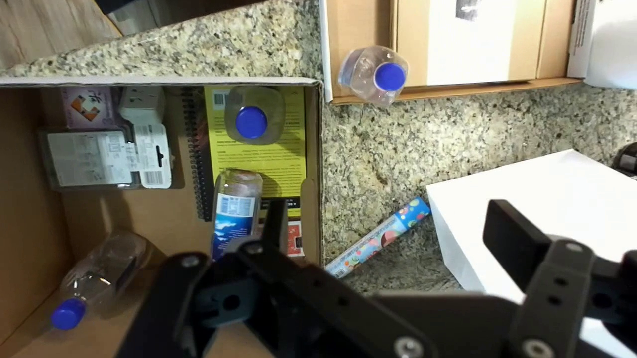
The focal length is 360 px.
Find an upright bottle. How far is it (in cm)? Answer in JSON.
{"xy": [254, 117], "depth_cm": 34.3}
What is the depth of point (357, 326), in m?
0.075
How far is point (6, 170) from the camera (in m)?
0.458
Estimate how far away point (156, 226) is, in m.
0.597
